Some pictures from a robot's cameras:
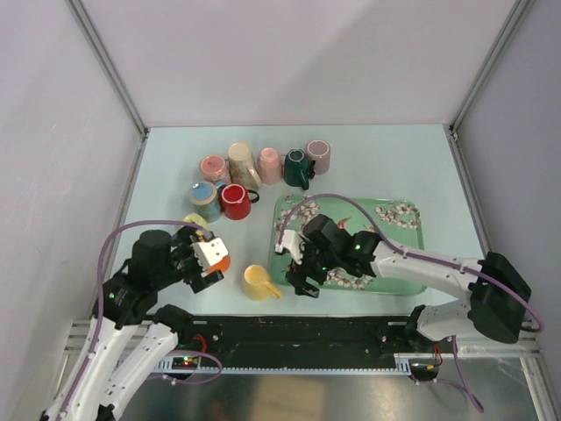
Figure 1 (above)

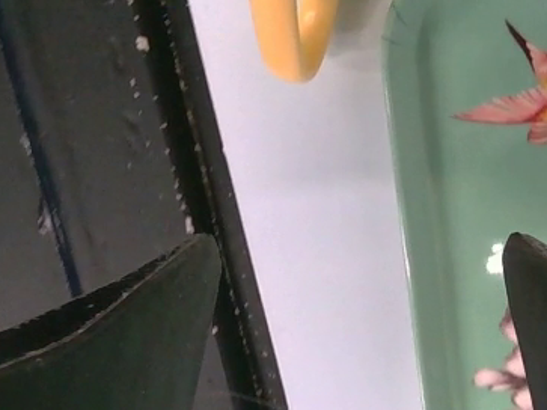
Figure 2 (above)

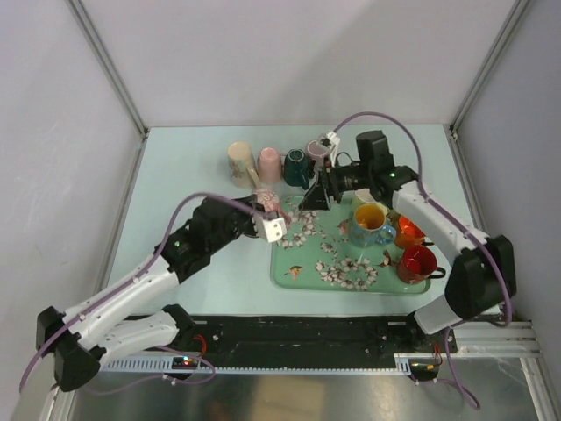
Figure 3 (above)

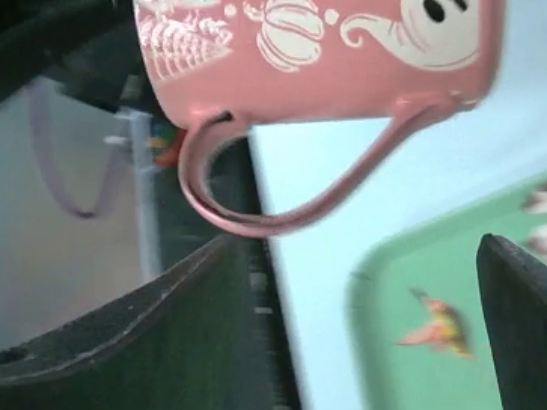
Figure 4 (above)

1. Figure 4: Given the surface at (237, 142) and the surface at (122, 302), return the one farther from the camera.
the surface at (237, 142)
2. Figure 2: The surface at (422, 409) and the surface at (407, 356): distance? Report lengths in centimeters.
2.2 centimeters
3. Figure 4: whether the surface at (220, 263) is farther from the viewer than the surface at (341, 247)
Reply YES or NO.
NO
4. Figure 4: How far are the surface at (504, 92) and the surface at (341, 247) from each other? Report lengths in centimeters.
16.2 centimeters
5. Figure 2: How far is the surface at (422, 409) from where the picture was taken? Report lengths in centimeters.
23.0 centimeters
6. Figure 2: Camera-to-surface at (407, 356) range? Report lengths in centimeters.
24.2 centimeters
